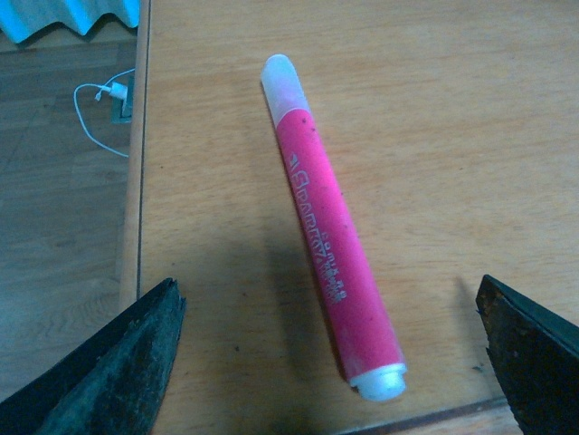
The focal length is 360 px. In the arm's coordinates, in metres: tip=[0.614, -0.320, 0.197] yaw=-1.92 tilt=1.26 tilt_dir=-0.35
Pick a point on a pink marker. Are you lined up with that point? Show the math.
Pink marker: at (330, 227)
Where the gripper would land, going straight down: (324, 292)
Offset right in the picture ≈ 0.003 m
Offset up in the picture ≈ 0.018 m
Picture right, in the arm's axes = (cos(yaw), sin(yaw)) = (cos(-1.92), sin(-1.92)) = (-0.342, -0.940)
Picture up, in the arm's axes = (-sin(yaw), cos(yaw)) = (0.940, -0.342)
Move = offset right × picture right + offset up × picture up = 0.003 × (-0.342, -0.940) + 0.018 × (0.940, -0.342) = (0.016, -0.009) m
Target = tip + move = (0.614, -0.320) + (0.016, -0.009) = (0.630, -0.329) m
Length of the move = √(0.016² + (-0.009)²) = 0.018 m
Lined up (within 0.02 m)? 0.018 < 0.02, so yes
